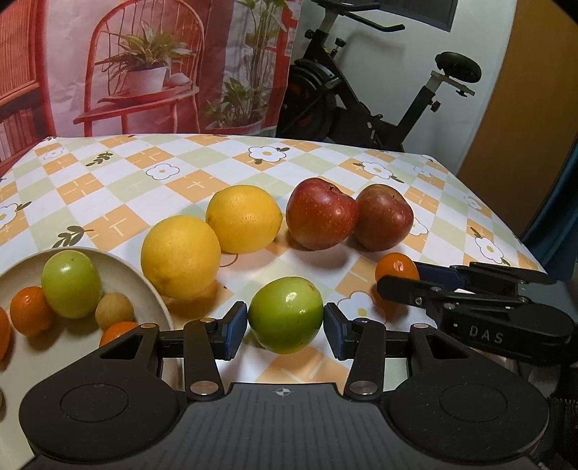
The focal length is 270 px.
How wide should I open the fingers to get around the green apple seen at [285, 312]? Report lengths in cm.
Approximately 4.1 cm.

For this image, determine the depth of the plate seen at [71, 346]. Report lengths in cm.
Approximately 13.0 cm.

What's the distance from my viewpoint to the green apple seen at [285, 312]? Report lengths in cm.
Approximately 13.5 cm.

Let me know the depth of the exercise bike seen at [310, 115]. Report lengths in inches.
Approximately 48.7 in.

